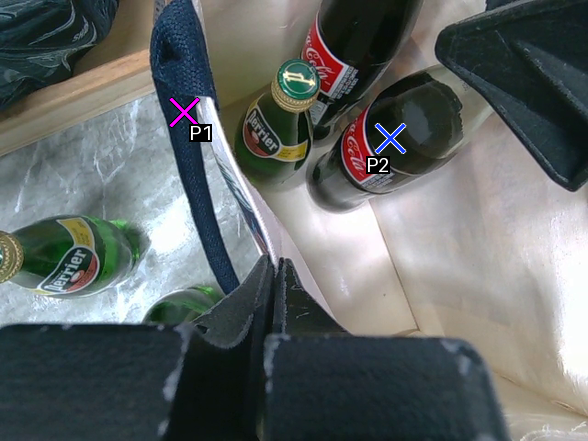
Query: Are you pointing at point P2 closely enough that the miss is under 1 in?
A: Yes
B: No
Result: B
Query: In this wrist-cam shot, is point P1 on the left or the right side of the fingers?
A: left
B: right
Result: A
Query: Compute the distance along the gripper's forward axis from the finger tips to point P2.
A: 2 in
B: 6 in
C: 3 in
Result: C
